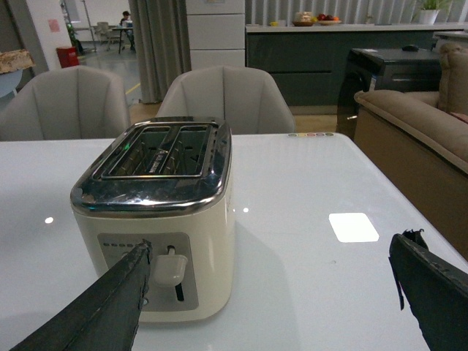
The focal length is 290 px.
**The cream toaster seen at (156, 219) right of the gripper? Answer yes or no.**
No

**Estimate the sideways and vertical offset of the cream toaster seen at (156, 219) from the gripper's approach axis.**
7.7 cm to the left / 8.9 cm down

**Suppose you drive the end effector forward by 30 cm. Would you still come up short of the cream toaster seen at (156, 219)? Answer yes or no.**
No

